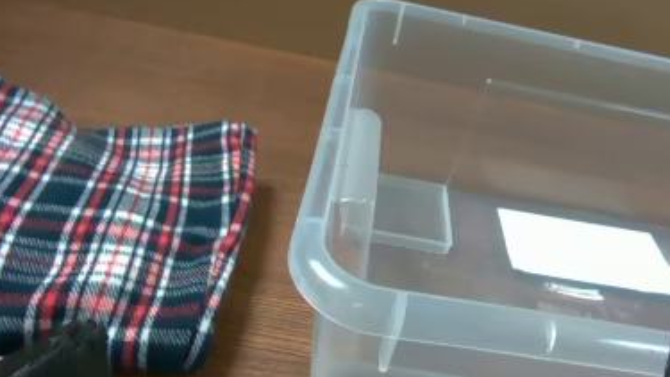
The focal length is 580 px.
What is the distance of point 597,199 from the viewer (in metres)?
0.433

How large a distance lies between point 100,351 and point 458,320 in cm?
9.3

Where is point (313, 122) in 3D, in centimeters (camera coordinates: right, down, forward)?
(-1.7, -5.7, 50.1)

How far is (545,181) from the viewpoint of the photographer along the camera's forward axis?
42.9 centimetres

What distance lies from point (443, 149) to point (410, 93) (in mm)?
52

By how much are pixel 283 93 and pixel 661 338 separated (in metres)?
0.423

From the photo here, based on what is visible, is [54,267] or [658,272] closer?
[54,267]

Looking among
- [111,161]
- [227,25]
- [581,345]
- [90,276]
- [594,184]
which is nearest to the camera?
[581,345]

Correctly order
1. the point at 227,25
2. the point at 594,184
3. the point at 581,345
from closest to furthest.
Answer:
1. the point at 581,345
2. the point at 594,184
3. the point at 227,25

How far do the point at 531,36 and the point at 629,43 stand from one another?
25.9 cm

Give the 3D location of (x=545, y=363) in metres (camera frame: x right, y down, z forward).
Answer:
(0.063, 0.052, 0.171)

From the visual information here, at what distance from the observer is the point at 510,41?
37.0 cm

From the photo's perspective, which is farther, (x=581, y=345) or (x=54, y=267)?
(x=54, y=267)

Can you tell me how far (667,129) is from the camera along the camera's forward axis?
39.2cm

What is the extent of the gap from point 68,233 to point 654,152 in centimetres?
38.1

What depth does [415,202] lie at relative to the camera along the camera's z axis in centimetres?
42.1

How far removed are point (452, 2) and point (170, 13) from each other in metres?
0.291

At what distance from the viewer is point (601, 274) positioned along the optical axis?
0.384 meters

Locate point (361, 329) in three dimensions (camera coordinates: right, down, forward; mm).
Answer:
(8, 38, 159)

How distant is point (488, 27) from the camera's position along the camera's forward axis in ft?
1.213

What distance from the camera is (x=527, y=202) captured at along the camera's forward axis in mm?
437

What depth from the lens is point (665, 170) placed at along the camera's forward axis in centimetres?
41.1

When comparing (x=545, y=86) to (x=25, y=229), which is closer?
(x=25, y=229)
